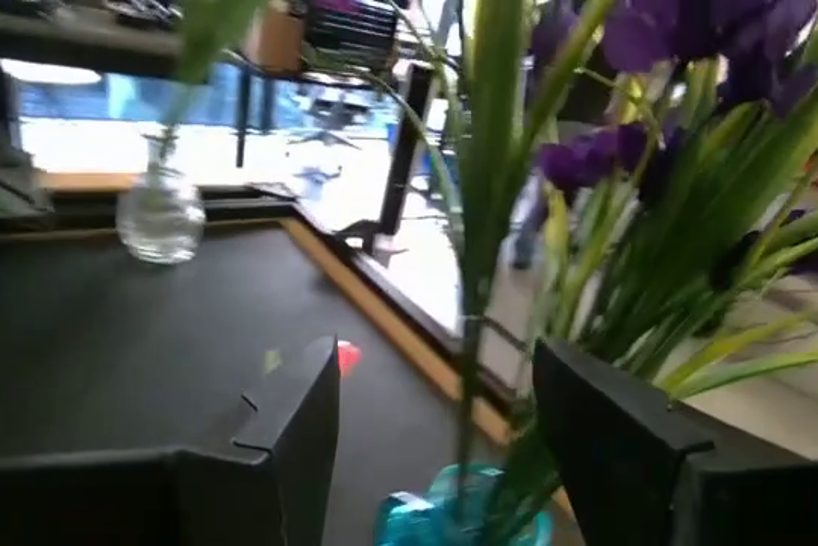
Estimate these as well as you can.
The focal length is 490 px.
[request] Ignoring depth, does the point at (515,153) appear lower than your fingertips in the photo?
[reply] no
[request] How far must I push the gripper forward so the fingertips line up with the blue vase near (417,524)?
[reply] about 6 cm
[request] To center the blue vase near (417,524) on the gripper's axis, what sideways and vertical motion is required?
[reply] 1 cm to the left and 11 cm down
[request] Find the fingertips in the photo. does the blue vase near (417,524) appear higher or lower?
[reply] lower
